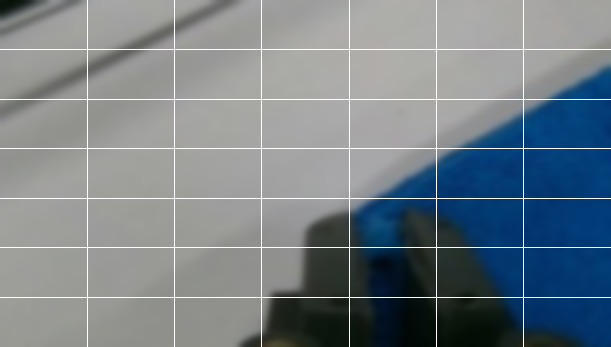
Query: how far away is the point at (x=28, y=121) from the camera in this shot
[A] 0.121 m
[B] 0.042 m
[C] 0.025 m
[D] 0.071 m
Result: A
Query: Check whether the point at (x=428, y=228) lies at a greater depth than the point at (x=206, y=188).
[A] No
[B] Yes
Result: A
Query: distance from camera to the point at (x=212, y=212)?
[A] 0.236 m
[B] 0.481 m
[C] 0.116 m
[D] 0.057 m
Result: C
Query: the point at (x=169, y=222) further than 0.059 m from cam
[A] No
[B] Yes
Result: B
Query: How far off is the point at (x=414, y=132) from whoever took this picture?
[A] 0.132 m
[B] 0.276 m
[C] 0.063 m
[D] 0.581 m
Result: A
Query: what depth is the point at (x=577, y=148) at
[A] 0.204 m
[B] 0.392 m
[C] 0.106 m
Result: C
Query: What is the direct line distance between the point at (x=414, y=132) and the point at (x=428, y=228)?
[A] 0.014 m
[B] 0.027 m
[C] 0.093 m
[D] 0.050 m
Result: D
